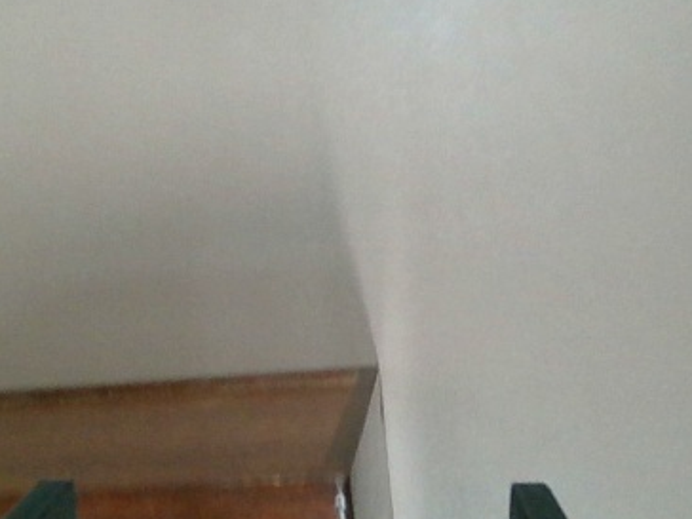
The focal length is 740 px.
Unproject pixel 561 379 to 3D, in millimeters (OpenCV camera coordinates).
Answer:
(135, 75, 464)

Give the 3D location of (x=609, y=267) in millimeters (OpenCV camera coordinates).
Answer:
(163, 4, 458)

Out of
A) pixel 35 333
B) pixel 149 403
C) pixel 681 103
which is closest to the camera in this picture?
pixel 149 403

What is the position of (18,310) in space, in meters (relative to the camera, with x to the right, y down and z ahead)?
(-0.222, 0.035, 0.495)

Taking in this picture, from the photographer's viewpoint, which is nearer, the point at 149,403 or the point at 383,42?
the point at 149,403

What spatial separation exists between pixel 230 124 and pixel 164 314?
0.434 feet

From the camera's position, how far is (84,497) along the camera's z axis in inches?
10.77

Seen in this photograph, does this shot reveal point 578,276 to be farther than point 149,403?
Yes

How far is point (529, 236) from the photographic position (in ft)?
1.517

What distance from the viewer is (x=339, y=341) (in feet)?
1.560

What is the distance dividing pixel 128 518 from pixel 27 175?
298 millimetres

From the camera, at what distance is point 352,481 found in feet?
0.900

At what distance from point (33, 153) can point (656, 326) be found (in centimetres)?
41.9

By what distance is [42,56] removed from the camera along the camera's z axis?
0.487m

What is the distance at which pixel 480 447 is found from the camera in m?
0.470

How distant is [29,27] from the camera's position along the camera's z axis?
48.8cm

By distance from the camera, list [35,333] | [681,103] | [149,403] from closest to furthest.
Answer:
[149,403] → [681,103] → [35,333]

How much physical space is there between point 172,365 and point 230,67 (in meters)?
0.200

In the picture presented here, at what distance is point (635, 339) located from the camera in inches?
18.06

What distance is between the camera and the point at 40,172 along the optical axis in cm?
49.0

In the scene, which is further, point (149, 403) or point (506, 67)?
point (506, 67)

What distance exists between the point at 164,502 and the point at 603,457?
300 mm

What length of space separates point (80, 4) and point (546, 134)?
1.039 ft
